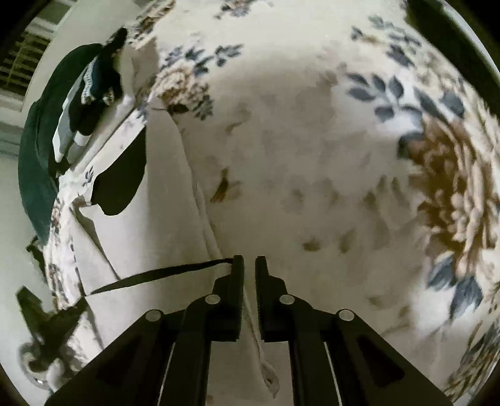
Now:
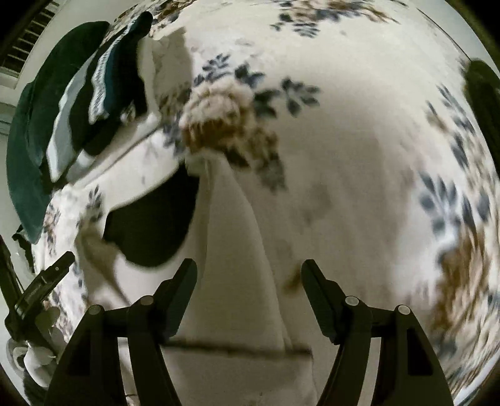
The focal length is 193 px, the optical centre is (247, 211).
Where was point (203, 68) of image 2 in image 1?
[165, 59]
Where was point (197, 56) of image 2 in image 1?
[163, 53]
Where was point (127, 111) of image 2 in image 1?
[107, 94]
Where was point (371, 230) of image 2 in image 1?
[293, 126]
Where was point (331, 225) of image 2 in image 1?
[251, 130]
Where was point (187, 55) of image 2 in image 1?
[156, 55]
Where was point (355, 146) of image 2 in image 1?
[270, 69]
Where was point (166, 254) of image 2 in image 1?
[130, 196]
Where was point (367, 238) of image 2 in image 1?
[291, 134]
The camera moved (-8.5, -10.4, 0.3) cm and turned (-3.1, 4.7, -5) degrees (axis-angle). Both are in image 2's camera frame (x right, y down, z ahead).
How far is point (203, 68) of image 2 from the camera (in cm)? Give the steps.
In image 1: (165, 59)
Lens distortion: too large to triangulate
Depth by eye ≈ 23.1 cm
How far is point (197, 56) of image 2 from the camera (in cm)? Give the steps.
In image 1: (163, 53)
Lens distortion: too large to triangulate
Depth by eye ≈ 23.6 cm
